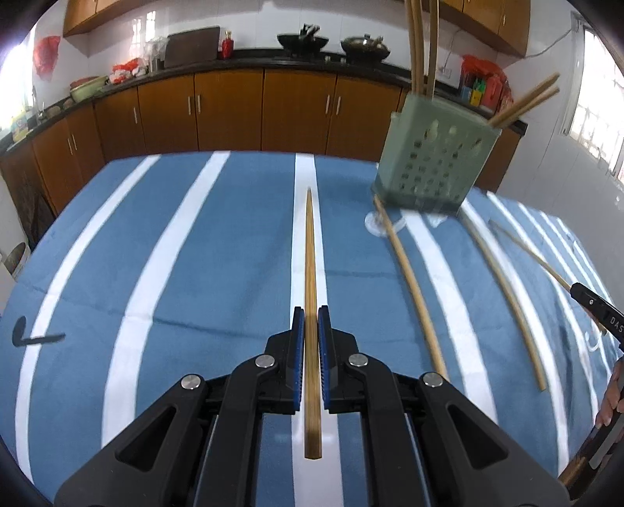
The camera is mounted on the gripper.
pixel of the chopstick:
(310, 273)
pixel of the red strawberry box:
not in this picture
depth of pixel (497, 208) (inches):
14.2
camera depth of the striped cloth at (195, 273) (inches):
7.3
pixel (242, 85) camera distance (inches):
39.6
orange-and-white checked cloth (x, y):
orange-and-white checked cloth not visible
